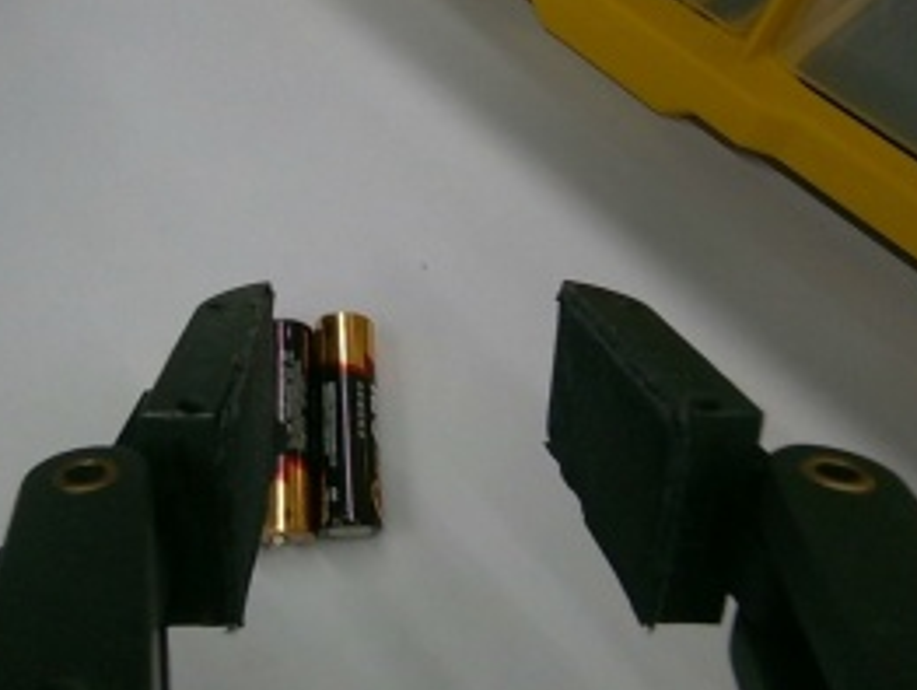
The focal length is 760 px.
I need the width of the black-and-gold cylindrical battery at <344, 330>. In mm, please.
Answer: 12
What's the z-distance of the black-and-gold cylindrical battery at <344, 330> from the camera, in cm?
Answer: 17.3
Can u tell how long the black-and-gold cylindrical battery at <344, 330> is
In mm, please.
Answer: 49
